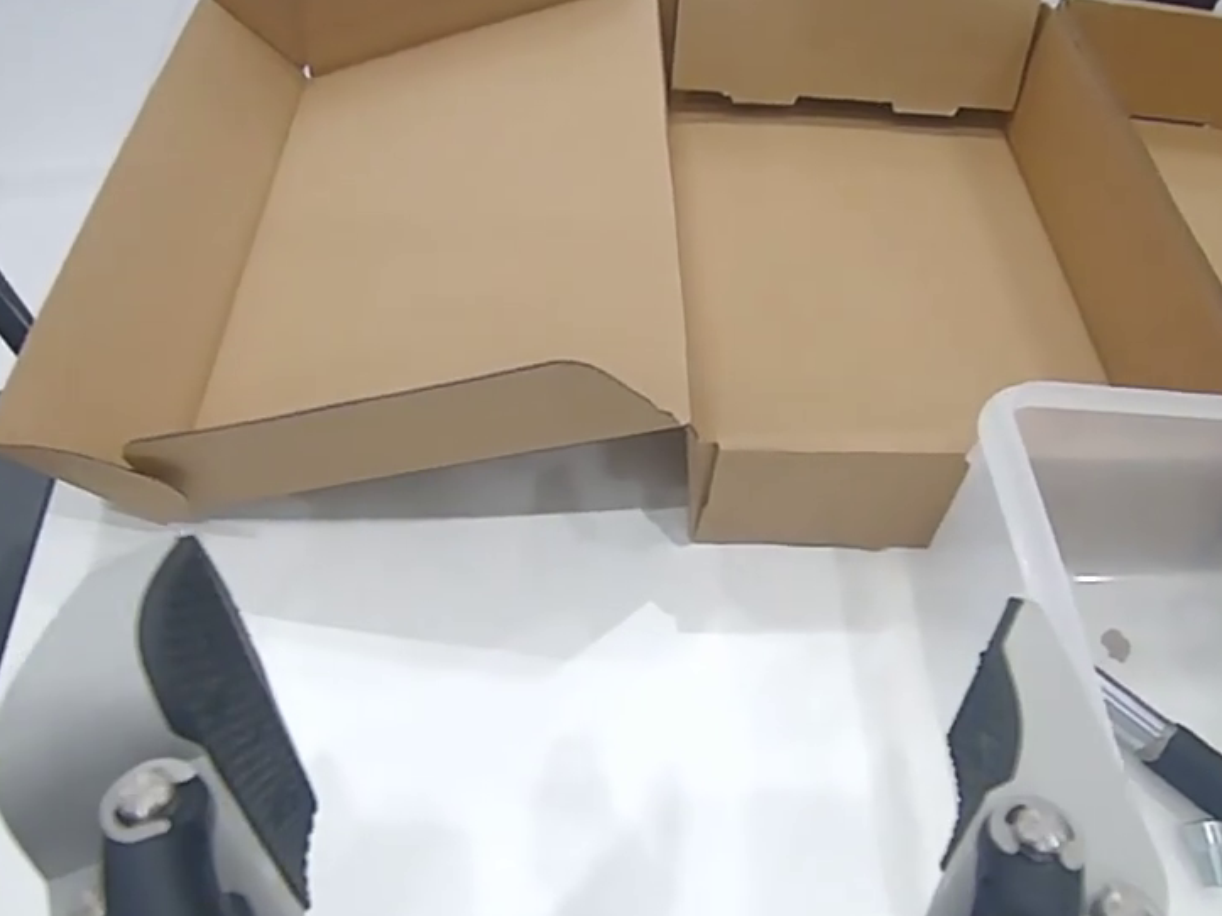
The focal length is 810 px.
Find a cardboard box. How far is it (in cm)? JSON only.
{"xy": [381, 232], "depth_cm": 36.7}
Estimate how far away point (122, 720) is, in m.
0.09
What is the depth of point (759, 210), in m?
0.42
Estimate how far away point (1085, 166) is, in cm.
37.8
